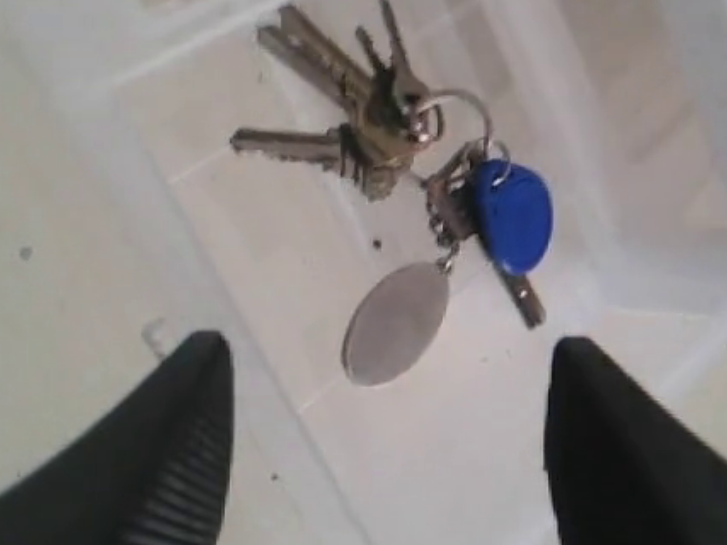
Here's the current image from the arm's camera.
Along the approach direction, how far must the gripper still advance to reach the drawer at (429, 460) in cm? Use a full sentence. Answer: Along the gripper's pointing direction, the drawer at (429, 460) lies ahead of the fingertips by 23.8cm.
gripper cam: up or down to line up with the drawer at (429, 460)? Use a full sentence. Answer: Going by the hand-eye camera, the hand must shift toward the drawer at (429, 460) down.
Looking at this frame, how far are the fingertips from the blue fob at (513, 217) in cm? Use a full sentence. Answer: The blue fob at (513, 217) sits 12.9cm from the gripper's fingertips.
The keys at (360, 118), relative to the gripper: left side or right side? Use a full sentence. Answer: Horizontally, the keys at (360, 118) are offset from the gripper to the left.
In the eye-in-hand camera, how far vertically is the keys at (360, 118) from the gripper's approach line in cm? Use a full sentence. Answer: According to the wrist camera, the keys at (360, 118) sit relative to the claw's center line at 0.7cm up.
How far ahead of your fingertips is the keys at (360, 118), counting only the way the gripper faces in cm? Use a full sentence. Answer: The approach depth from the fingertips to the keys at (360, 118) is about 11.0cm.
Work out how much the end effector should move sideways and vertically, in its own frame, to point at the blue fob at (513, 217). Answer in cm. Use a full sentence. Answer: The sideways and vertical offset from the gripper's axis to the blue fob at (513, 217) is 3.3cm right and 2.7cm down.
